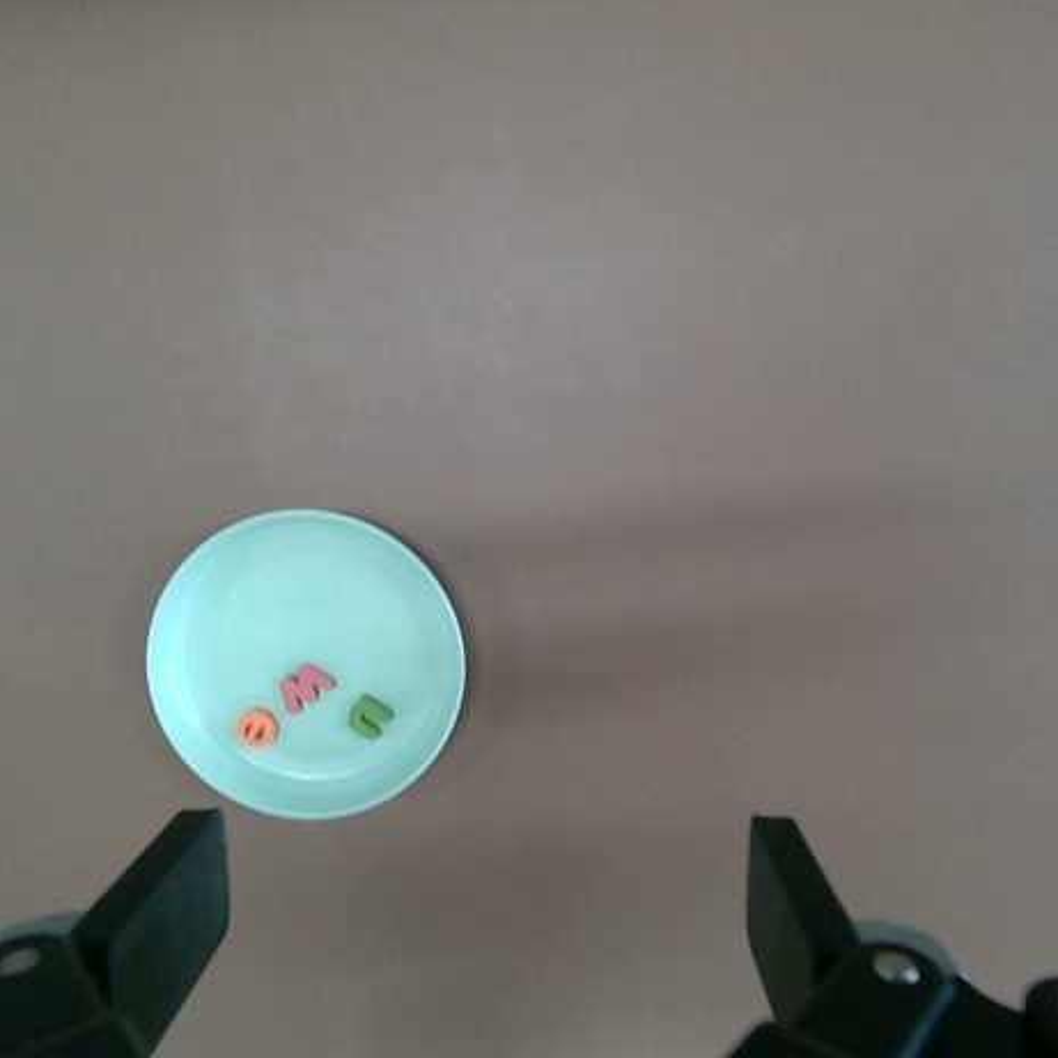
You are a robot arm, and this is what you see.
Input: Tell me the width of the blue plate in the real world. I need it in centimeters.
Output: Something like 19.7 cm.
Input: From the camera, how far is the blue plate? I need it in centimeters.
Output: I'd say 57.4 cm.
